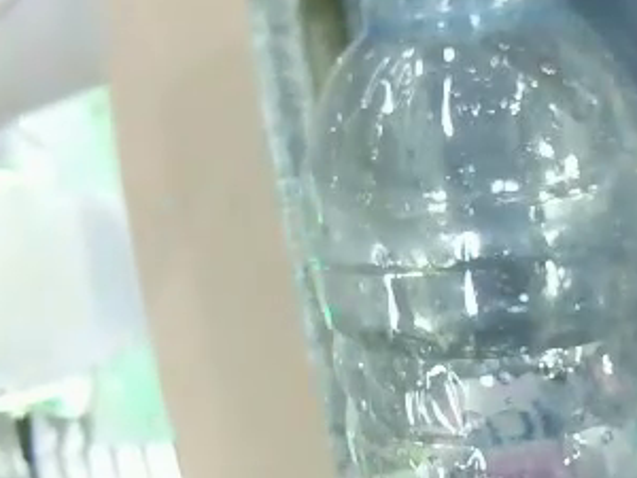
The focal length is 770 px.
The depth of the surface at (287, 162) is 9.3 inches.
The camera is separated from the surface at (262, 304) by 12.6 inches.
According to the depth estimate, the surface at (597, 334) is 3.3 inches from the camera.
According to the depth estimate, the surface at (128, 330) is 20.6 inches from the camera.
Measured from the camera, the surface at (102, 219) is 20.5 inches away.
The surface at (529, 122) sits 3.3 inches from the camera.
